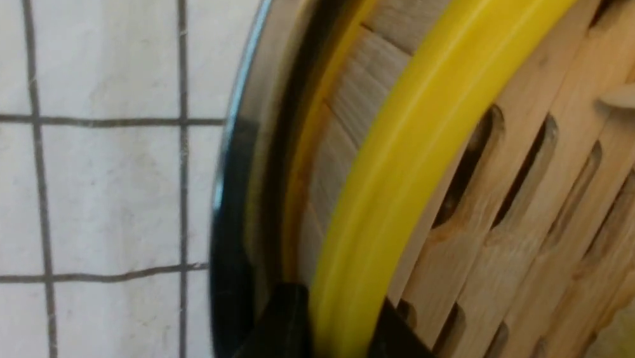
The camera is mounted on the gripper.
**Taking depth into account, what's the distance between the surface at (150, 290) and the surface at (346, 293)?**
116 millimeters

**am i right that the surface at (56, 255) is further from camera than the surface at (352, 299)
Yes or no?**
yes

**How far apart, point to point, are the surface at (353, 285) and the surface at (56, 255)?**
120 millimeters

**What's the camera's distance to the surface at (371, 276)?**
74 millimeters

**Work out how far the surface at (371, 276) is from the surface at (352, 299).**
5 millimeters

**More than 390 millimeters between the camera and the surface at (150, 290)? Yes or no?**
no

